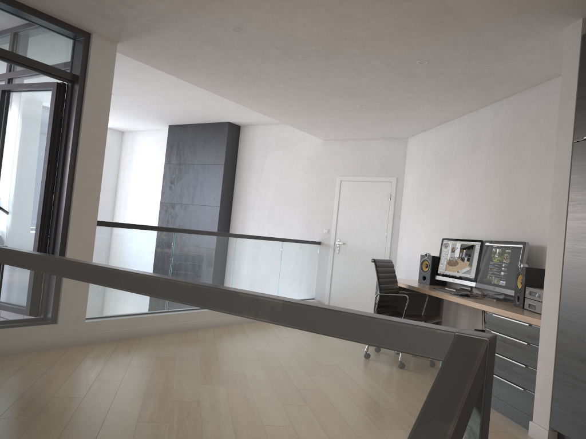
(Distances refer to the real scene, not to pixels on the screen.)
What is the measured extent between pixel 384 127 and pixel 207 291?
5.98m

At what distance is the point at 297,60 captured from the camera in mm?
4520

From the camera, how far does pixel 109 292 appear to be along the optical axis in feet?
4.34

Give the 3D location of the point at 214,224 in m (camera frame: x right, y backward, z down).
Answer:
(-1.34, -8.73, 0.08)

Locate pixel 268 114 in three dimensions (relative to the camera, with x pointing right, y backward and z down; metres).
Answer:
(-0.33, -6.64, -1.38)

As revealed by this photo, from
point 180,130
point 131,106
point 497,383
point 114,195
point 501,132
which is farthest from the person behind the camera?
point 114,195

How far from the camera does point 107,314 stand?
1.32 meters

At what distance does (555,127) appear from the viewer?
168 inches

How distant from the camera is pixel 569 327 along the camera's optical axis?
3.06 metres

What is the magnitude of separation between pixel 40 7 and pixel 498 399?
456cm

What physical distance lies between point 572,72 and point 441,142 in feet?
9.76

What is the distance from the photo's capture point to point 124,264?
4891 mm

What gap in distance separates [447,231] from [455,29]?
279 centimetres

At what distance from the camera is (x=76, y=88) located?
14.2ft

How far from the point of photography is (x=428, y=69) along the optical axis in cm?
442

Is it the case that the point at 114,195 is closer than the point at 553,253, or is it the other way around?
the point at 553,253

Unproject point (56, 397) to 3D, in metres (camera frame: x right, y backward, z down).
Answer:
(-0.66, -1.41, 0.49)

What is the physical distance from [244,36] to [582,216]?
279 cm

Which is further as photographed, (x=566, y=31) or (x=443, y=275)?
(x=443, y=275)

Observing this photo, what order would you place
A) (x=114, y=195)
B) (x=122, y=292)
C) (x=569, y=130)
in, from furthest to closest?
(x=114, y=195) → (x=569, y=130) → (x=122, y=292)

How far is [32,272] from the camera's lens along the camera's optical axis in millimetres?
1529

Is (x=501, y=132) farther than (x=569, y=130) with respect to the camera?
Yes

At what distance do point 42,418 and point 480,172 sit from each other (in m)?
4.82
